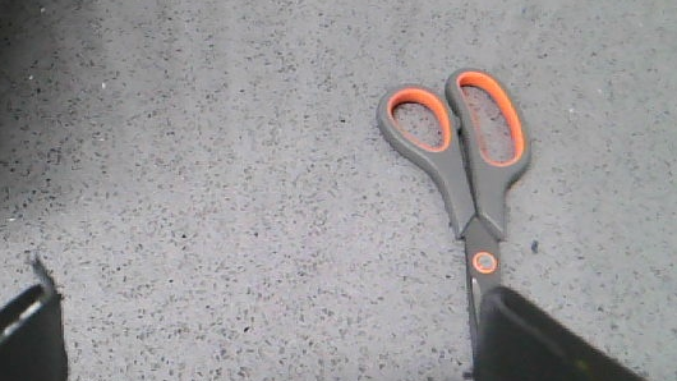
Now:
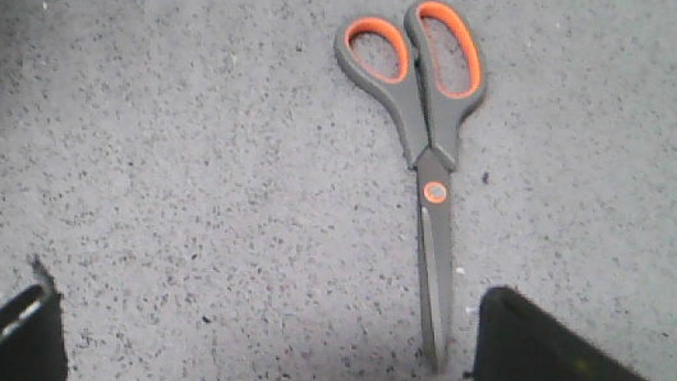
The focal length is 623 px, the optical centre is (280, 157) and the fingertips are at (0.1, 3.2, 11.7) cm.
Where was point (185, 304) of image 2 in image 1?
[239, 378]
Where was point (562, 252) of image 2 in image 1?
[618, 324]
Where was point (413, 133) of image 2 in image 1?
[459, 202]
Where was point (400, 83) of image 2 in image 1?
[444, 152]
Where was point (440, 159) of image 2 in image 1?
[488, 228]
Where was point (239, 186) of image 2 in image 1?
[288, 257]
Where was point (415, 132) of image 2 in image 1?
[461, 201]
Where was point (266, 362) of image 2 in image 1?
out of view
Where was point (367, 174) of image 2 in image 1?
[414, 244]
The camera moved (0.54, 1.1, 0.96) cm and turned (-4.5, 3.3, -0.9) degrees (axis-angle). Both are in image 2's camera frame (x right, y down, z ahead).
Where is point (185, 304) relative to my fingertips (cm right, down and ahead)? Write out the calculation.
In image 1: (239, 378)
Lens distortion: small
Without the rotation = (239, 378) rotated by (4.5, -3.3, 0.9) degrees = (201, 324)
Shift in y = 324 - 304 = 20 px
Pixels from centre = 324 - 157 = 167 px
Depth = (focal length · move down - pixels from centre · move ahead) / shift = (623 · 1.1 - 167 · 0.96) / 20 = (685.3 - 160.32) / 20 = 524.98 / 20 = 26.2 cm
Right of the camera = (x - centre x) · depth / focal length = (185 - 280) · 26.2 / 623 = -4.0 cm
Down from the camera = (y - centre y) · depth / focal length = (304 - 157) · 26.2 / 623 = 6.2 cm
Offset = (right, down, depth) - fingertips = (-4.0, 6.2, 26.2) - (0.1, 3.2, 11.7) = (-4.1, 3.0, 14.5) cm
Between the fingers? no
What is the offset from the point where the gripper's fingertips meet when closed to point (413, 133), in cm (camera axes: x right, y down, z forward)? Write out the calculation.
In image 1: (459, 202)
Lens distortion: small
Without the rotation = (459, 202) rotated by (4.5, -3.3, 0.9) degrees = (420, 155)
Shift in y = 155 - 133 = 22 px
Pixels from centre = 155 - 157 = -2 px
Depth = (focal length · move down - pixels from centre · move ahead) / shift = (623 · 1.1 - (-2) · 0.96) / 22 = (685.3 - (-1.92)) / 22 = 687.22 / 22 = 31.2 cm
Right of the camera = (x - centre x) · depth / focal length = (413 - 280) · 31.2 / 623 = 6.7 cm
Down from the camera = (y - centre y) · depth / focal length = (133 - 157) · 31.2 / 623 = -1.2 cm
Offset = (right, down, depth) - fingertips = (6.7, -1.2, 31.2) - (0.1, 3.2, 11.7) = (6.6, -4.4, 19.5) cm
Between the fingers? no
